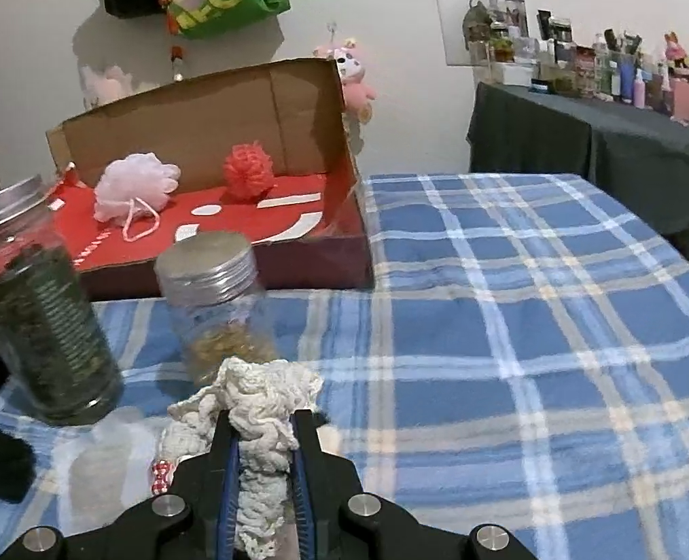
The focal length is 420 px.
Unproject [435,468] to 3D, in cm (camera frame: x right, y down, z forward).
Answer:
(3.9, 7.3, 15.3)

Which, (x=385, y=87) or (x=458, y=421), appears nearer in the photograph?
(x=458, y=421)

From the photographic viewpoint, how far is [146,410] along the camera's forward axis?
18.9cm

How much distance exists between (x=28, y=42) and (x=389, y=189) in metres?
1.521

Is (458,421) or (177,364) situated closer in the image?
(458,421)

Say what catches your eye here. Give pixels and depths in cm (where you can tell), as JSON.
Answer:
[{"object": "black pom-pom", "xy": [1, 461], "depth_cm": 13.0}, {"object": "box", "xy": [198, 115], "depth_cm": 44.7}, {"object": "dark table", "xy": [639, 155]}]

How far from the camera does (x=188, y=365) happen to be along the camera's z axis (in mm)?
180

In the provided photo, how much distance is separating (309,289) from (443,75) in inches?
46.33

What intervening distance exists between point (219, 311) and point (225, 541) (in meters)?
0.106

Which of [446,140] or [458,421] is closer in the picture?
[458,421]

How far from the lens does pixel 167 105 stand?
43.7 cm

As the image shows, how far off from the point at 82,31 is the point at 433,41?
1.150m

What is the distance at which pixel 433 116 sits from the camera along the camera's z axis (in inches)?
49.33

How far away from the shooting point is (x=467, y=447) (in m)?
0.159

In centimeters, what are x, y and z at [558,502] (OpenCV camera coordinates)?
(8.8, 8.1, 13.1)

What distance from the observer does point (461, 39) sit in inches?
44.14

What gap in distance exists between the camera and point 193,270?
15.1cm

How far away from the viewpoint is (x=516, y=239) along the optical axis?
0.318 meters
